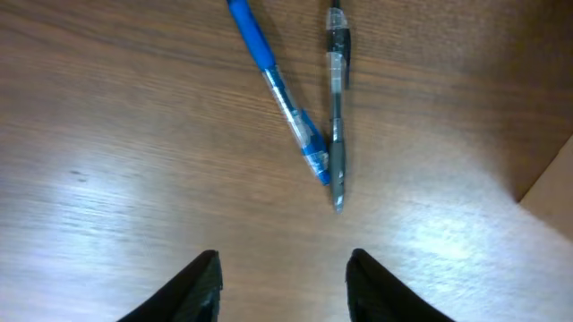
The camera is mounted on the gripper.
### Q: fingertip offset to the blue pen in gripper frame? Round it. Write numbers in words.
two centimetres right / zero centimetres up / eleven centimetres forward

